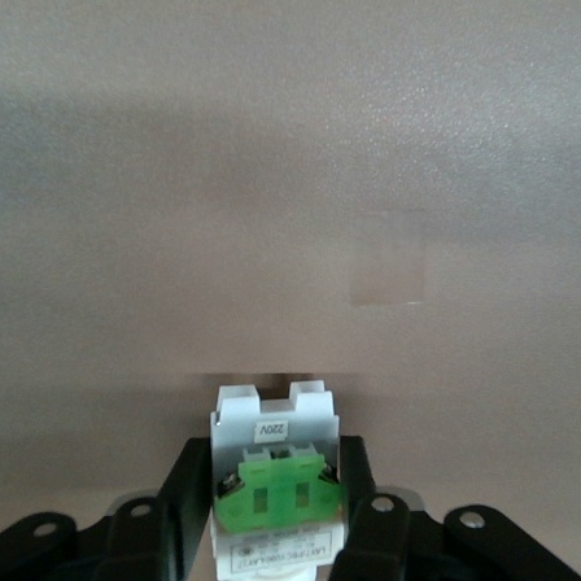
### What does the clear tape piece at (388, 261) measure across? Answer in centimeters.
2

